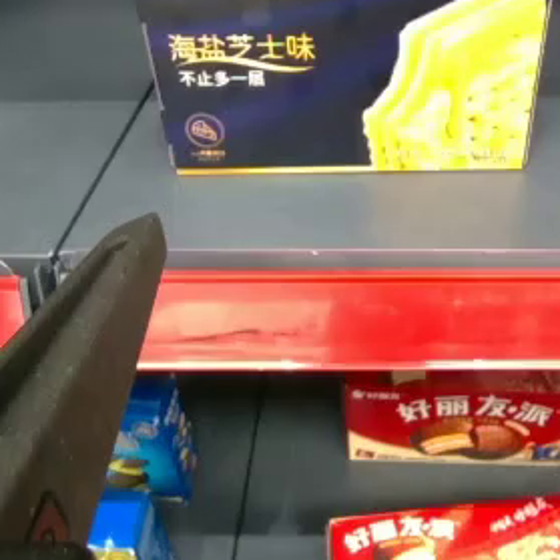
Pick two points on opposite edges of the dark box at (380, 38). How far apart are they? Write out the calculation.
Real size ~ 15.6 cm
Endpoints: (147, 42), (544, 36)
Apparent size = sqrt((544 - 147)**2 + (42 - 36)**2) = 397 px
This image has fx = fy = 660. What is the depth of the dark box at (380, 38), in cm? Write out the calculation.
Distance = focal length * real size / apparent size = 660 * 15.6 / 397 = 25.9 cm
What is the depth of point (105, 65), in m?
0.399
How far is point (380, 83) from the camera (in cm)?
26.7
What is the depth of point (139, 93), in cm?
36.9
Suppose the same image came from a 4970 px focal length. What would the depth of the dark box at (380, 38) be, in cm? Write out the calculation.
Distance = focal length * real size / apparent size = 4970 * 15.6 / 397 = 195.3 cm
